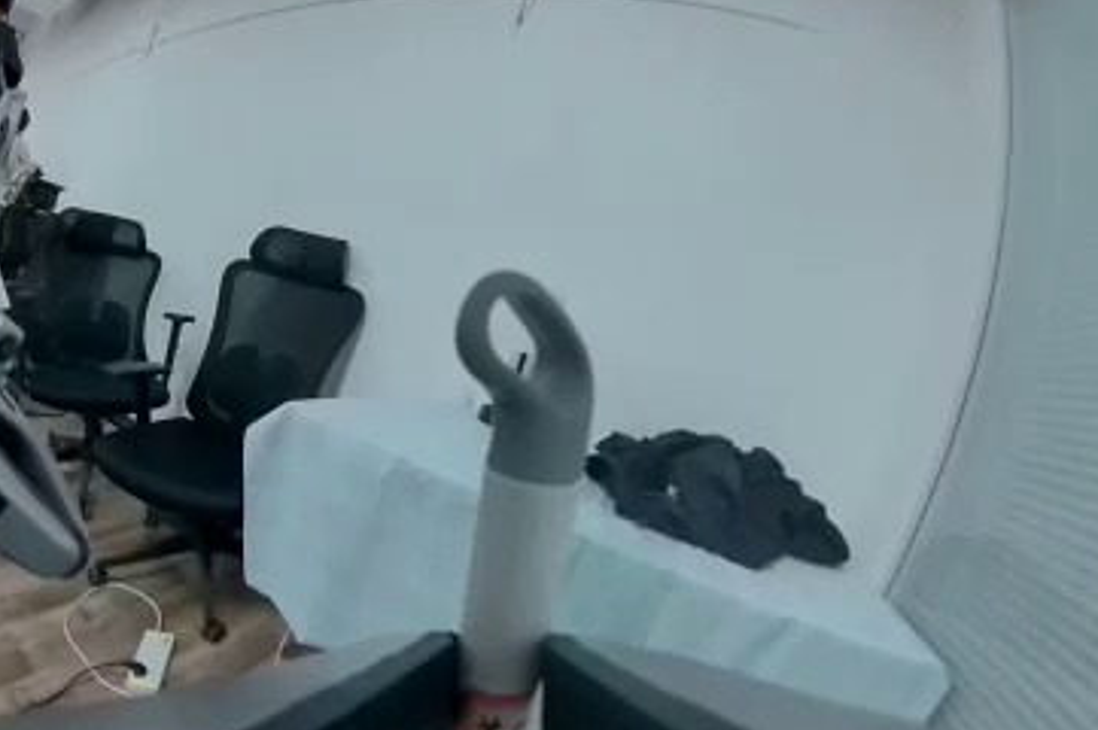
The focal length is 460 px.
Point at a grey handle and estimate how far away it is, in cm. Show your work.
Position in the image: (545, 406)
Opposite edges: (490, 389), (589, 362)
Apparent size = √((589 − 490)² + (389 − 362)²) = 103 px
Physical size ≈ 2.2 cm
Distance = focal length × physical size ÷ apparent size = 460 × 2.2 ÷ 103 = 9.8 cm
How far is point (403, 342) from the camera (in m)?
1.392
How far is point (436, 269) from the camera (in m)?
1.347
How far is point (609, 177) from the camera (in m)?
1.171
